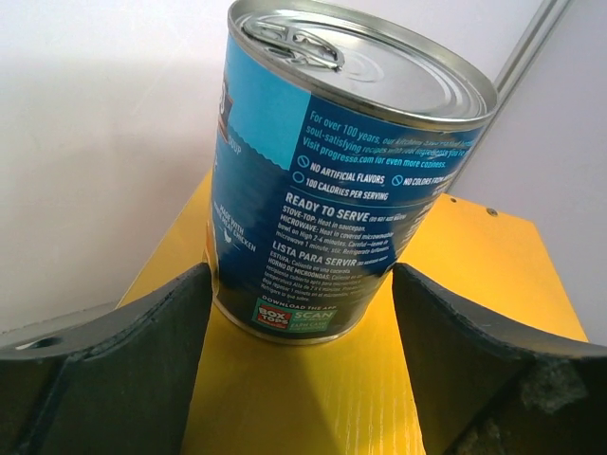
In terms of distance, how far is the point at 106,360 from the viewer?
7.1 cm

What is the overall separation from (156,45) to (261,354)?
11.73 inches

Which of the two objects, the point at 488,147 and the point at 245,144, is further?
the point at 488,147

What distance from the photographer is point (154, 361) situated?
0.093 m

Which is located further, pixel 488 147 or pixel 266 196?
pixel 488 147

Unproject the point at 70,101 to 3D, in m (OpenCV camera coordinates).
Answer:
(-0.206, -0.111, 0.320)

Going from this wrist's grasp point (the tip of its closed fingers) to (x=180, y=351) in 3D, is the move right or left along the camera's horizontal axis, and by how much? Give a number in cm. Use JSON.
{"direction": "left", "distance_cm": 3.6}

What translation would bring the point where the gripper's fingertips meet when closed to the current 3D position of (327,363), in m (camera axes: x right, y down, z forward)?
(0.011, 0.039, 0.007)

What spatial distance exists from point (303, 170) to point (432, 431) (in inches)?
3.26

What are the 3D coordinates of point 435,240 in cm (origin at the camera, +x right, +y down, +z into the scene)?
(8.3, 0.8, 23.6)

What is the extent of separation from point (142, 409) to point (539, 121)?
73.3cm

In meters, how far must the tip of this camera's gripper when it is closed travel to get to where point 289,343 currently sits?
0.032

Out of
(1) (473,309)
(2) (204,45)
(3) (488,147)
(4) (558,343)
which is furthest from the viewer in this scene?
(3) (488,147)

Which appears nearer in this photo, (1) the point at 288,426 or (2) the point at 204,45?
(1) the point at 288,426

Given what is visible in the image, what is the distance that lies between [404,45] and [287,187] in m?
0.081

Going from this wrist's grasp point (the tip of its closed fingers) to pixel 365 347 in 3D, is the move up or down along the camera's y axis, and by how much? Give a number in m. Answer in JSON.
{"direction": "down", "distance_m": 0.035}

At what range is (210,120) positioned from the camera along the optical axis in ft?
1.330

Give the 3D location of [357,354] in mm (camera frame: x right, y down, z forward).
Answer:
(22, 56, 163)

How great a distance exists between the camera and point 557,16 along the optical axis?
57.4 centimetres

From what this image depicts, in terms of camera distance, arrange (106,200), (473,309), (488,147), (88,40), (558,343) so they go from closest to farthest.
(558,343) → (473,309) → (88,40) → (106,200) → (488,147)

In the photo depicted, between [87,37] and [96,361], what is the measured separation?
31.9cm

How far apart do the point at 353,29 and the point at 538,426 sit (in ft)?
0.447

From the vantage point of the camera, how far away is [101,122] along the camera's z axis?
34.6 cm

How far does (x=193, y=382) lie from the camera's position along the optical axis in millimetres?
125

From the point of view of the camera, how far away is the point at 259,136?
3.98 inches

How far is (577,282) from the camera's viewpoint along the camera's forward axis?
63.1 centimetres

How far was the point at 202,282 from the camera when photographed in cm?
13.5
